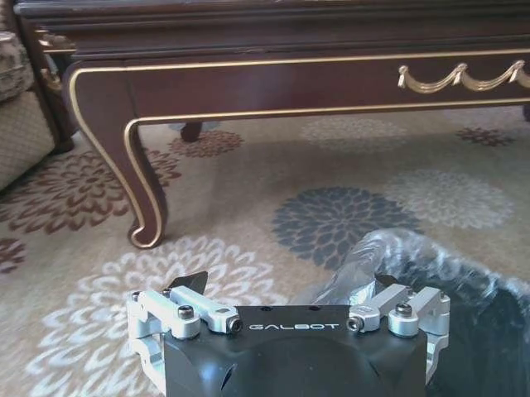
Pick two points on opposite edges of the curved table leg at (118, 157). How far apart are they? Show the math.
True size ≈ 41.4 cm
Edges: (88, 62), (147, 247)
Size in pixels = sqrt((147 - 88)^2 + (247 - 62)^2) = 194 px
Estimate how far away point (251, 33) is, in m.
0.550
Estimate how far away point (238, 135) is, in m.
1.433
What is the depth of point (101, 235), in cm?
83.8
